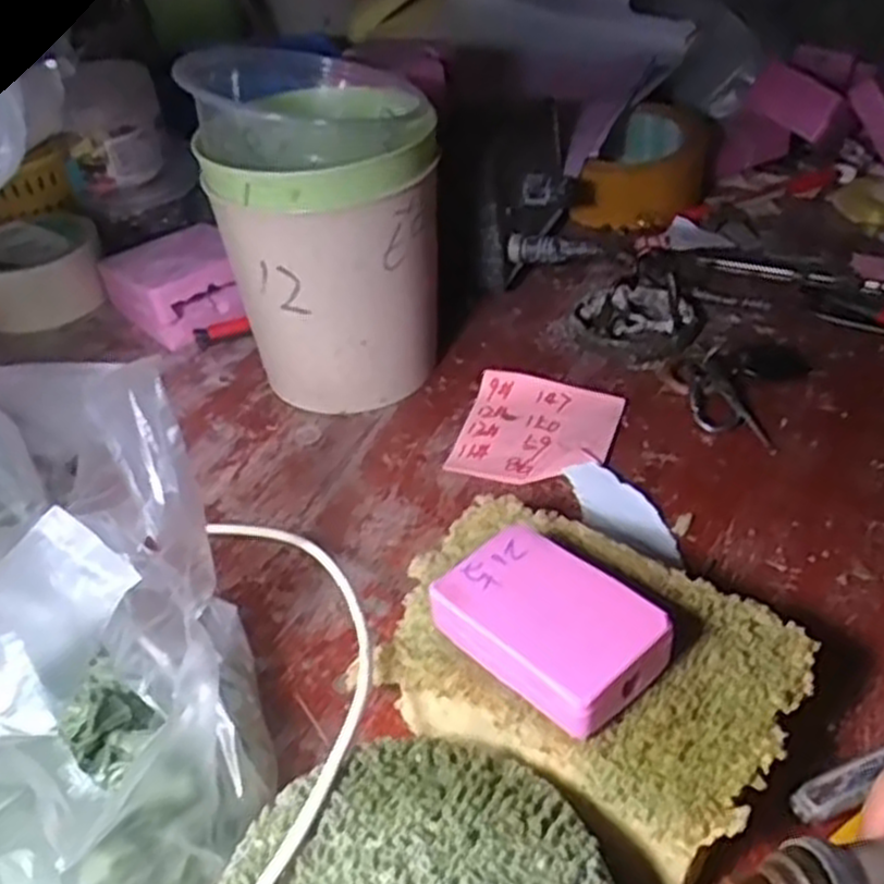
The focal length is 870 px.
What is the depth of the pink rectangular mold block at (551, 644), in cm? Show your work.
Endpoints: (466, 557), (641, 693)
Real span ≈ 7.0 cm
Span in pixels = √((641 − 466)² + (693 − 557)²) = 222 px
Distance from the camera = focal length × real span ÷ span in pixels = 870 × 7.0 ÷ 222 = 27.4 cm
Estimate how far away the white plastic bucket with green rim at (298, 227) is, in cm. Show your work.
Endpoints: (314, 83), (314, 412)
Real span ≈ 16.7 cm
Span in pixels = 412 − 83 = 329 px
Distance from the camera = focal length × real span ÷ span in pixels = 870 × 16.7 ÷ 329 = 44.2 cm
